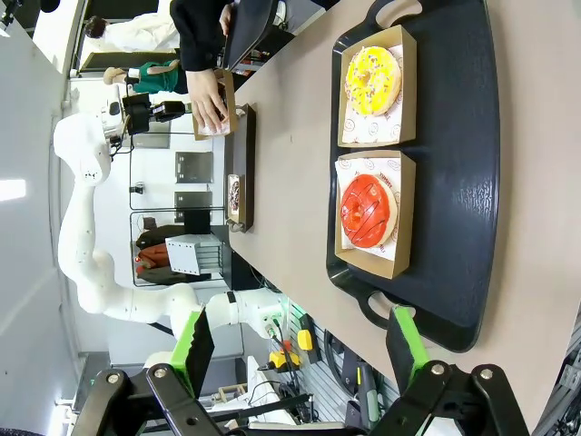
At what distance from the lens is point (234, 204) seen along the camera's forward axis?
101.9cm

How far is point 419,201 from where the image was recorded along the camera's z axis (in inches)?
14.24

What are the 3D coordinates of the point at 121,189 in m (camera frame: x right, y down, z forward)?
(-2.263, -0.468, 3.969)

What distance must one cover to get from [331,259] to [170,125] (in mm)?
4236

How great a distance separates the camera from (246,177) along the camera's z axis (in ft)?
3.077

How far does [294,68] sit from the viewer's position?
66.7cm

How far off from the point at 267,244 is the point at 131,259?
3.885 meters

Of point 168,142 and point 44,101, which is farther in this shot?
point 168,142

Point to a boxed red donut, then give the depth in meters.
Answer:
[368,207], 0.401 meters

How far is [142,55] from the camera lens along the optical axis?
402.9 centimetres

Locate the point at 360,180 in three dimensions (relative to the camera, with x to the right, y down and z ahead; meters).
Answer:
(0.089, -0.057, 0.415)

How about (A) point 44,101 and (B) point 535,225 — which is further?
(A) point 44,101

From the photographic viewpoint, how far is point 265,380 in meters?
1.134

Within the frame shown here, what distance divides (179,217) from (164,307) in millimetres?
3548

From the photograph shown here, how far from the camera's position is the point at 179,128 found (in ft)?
13.741

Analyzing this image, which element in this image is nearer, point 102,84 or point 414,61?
point 414,61

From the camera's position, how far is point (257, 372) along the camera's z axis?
1250mm

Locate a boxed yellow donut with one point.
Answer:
(374,80)

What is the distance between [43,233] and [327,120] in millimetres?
3828
